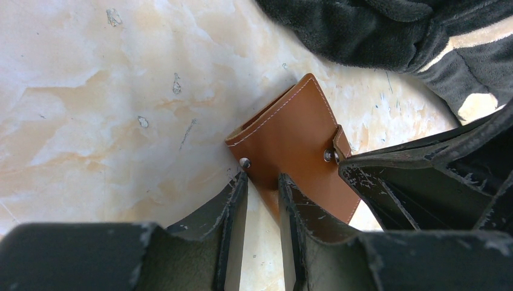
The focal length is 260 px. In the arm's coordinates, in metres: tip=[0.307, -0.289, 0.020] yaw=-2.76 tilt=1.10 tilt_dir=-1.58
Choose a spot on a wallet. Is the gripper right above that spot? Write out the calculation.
Wallet: pixel (289, 142)
Spot straight below the gripper: (260, 179)
Gap right in the image ≈ 0.017 m
Gap up in the image ≈ 0.022 m
Image right, in the arm's axes = (cos(yaw), sin(yaw)) = (cos(-2.76), sin(-2.76)) = (-0.928, -0.372)
Image up, in the arm's axes = (-sin(yaw), cos(yaw)) = (0.372, -0.928)
Move = gap right · image right + gap up · image up = 0.017 · (-0.928, -0.372) + 0.022 · (0.372, -0.928) = (-0.008, -0.027) m
Target = tip + move = (0.307, -0.289) + (-0.008, -0.027) = (0.299, -0.316) m
Length of the move = √((-0.008)² + (-0.027)²) = 0.028 m
Lined up (within 0.02 m)? 0.028 ≥ 0.02, so no
